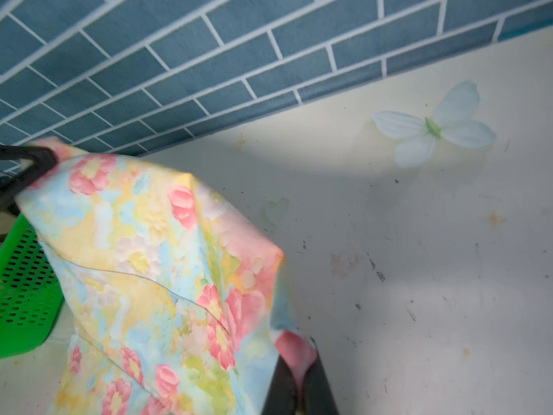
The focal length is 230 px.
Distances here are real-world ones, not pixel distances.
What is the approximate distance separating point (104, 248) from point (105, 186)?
0.202ft

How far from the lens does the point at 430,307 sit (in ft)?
0.583

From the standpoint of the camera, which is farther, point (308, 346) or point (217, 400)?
point (217, 400)

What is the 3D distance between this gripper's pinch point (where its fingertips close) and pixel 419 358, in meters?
0.140

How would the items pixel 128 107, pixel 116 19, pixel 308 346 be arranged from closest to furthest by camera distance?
pixel 308 346 < pixel 116 19 < pixel 128 107

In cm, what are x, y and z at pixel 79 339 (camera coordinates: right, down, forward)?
(-25.0, 15.7, 31.4)

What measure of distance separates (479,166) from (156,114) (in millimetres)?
464

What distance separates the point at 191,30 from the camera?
29.8 centimetres

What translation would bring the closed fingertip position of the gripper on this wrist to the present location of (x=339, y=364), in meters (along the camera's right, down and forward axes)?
(0.047, 0.071, 0.099)

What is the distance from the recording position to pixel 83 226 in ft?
0.781

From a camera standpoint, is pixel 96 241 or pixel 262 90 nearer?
pixel 96 241

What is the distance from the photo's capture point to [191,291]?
0.699 feet

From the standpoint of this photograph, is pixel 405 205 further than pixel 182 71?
No

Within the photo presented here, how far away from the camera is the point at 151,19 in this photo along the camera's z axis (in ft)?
0.963

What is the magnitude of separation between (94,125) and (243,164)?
1.044 feet

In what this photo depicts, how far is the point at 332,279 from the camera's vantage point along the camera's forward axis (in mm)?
222

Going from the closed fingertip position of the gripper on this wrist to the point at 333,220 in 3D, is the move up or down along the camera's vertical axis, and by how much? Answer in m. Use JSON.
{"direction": "up", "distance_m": 0.040}

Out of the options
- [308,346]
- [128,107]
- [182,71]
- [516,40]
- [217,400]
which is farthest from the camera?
[128,107]

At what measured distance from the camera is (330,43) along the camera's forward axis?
0.960 feet

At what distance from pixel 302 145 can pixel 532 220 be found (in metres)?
0.235

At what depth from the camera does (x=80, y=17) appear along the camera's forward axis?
301 millimetres

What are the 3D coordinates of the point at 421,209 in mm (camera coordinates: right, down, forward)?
(138, 2, 211)

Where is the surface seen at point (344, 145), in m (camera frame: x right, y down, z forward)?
(0.084, -0.069, 0.280)

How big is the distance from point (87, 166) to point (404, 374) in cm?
31.4

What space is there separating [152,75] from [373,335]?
0.414m

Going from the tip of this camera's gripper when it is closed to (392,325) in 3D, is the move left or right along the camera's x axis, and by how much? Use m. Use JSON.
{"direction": "right", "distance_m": 0.090}

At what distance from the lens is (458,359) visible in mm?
158
